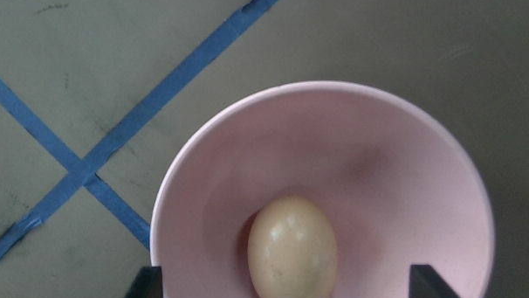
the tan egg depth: 0.180 meters
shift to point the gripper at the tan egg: Right by 0.005 meters / up by 0.005 meters
